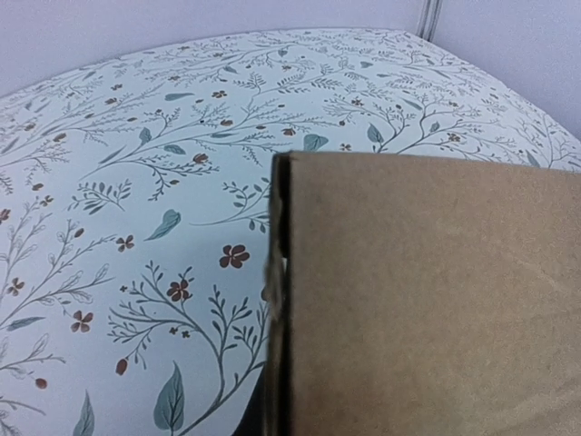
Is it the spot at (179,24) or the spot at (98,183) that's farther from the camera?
The spot at (179,24)
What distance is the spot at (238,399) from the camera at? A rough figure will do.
5 in
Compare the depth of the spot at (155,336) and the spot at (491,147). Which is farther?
The spot at (491,147)
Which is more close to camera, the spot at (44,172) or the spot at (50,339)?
The spot at (50,339)
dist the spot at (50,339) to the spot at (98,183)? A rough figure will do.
5 in
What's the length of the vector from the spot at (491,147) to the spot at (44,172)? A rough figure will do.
17 in
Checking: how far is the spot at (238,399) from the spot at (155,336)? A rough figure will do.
2 in
